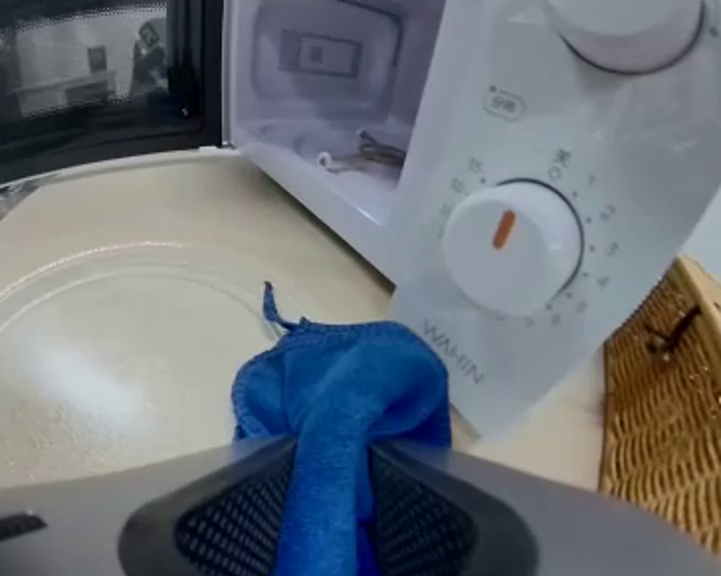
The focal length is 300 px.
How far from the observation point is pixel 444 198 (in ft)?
0.36

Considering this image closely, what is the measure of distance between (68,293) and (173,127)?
0.26 meters

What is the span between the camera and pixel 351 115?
1.419 ft

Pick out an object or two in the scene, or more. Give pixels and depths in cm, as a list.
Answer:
- plate (70, 349): 12.3 cm
- small dark fitting (363, 151): 33.2 cm
- cloth (343, 412): 9.9 cm

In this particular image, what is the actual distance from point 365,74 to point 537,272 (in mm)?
474

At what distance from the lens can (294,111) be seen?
0.37 meters

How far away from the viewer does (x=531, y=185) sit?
8.1 centimetres

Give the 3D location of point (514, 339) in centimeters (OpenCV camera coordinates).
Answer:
(5.5, 1.8, 10.2)

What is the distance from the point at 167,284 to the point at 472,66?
8.05 inches

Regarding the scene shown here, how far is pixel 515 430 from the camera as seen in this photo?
153 millimetres

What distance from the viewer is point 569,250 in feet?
0.24

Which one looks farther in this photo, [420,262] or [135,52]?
[135,52]

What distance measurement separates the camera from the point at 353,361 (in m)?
0.11

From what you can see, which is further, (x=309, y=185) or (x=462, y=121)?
(x=309, y=185)

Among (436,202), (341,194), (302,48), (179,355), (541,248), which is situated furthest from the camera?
(302,48)

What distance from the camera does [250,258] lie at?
0.708 ft

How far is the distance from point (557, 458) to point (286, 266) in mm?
217

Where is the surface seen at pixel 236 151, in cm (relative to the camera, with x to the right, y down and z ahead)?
(-16.6, -18.9, 36.8)
